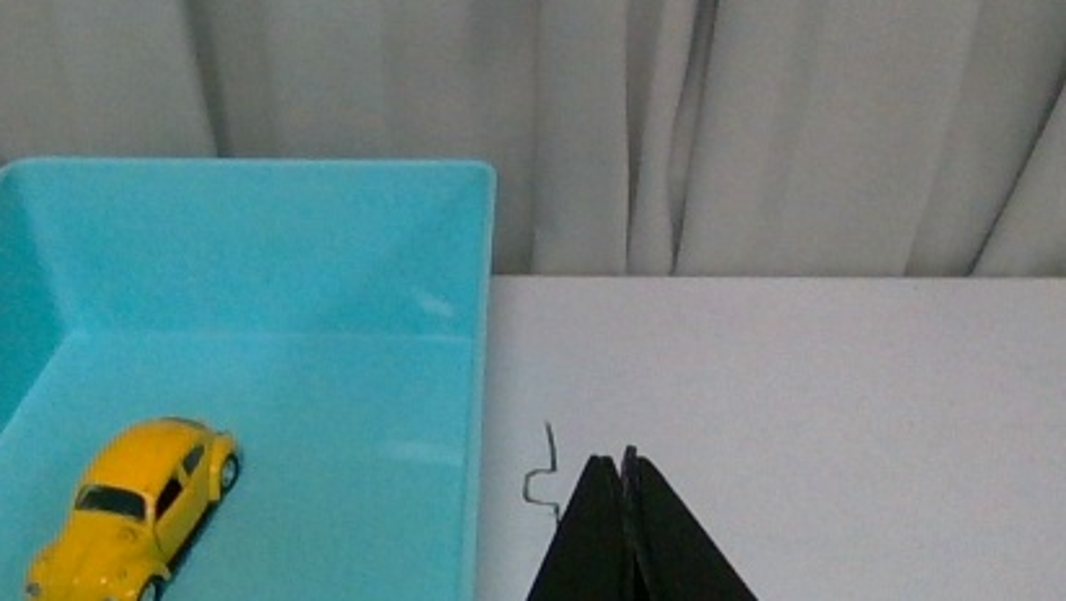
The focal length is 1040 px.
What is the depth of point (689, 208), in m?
0.59
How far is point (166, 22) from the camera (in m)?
0.51
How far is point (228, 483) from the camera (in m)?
0.45
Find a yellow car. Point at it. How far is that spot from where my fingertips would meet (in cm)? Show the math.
Where the fingertips would meet: at (596, 463), depth ≈ 10.2 cm
Yellow car: at (153, 483), depth ≈ 40.4 cm
Forward = object depth - fingertip depth = 40.4 - 10.2 = 30.2 cm
Right of the fingertips ≈ -14.7 cm
Down from the fingertips ≈ 7.2 cm
Straight-line distance = √(forward² + right² + down²) = √(30.2² + (-14.7)² + 7.2²) = 34.4 cm
